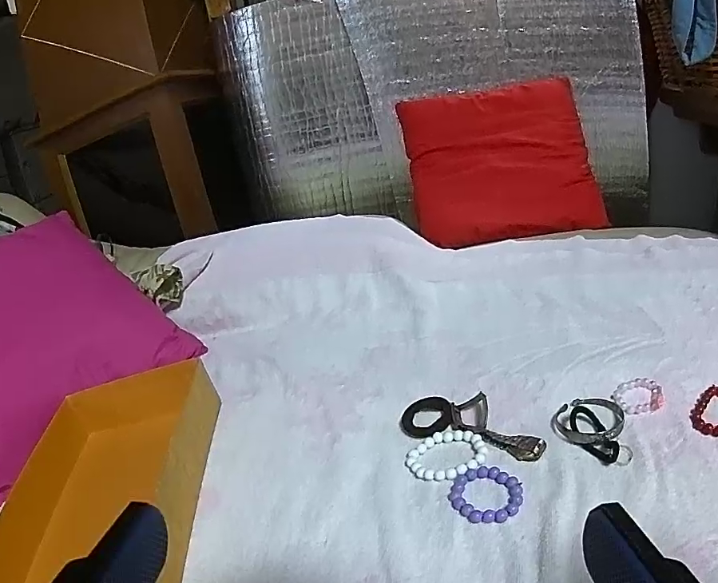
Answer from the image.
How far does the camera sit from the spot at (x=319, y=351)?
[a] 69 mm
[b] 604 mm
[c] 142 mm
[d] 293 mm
b

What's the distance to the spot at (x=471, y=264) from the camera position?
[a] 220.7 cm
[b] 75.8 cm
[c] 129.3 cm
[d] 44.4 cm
b

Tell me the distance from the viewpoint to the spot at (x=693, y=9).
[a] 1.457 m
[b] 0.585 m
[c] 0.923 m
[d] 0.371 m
b

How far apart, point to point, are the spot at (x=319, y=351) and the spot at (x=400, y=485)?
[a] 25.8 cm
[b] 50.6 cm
a

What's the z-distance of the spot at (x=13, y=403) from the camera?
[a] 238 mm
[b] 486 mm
b

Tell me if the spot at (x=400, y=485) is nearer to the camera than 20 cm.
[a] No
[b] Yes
a

